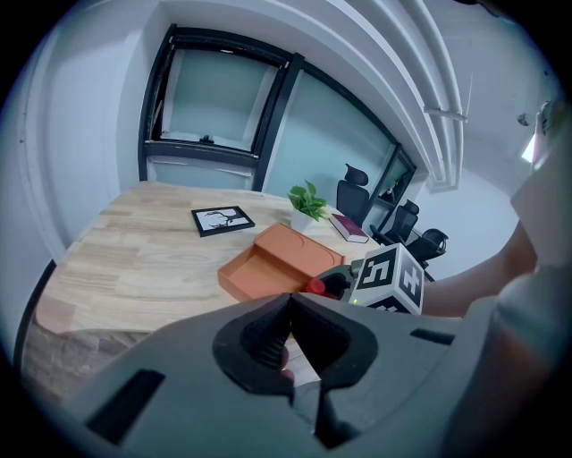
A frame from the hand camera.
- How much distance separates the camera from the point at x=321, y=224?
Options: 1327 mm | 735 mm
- 735 mm
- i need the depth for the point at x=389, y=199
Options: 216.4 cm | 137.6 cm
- 216.4 cm
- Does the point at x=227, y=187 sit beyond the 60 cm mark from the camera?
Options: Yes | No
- Yes
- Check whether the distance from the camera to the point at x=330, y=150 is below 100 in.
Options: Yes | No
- Yes
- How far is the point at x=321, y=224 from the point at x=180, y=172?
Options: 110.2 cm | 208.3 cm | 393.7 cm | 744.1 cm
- 110.2 cm
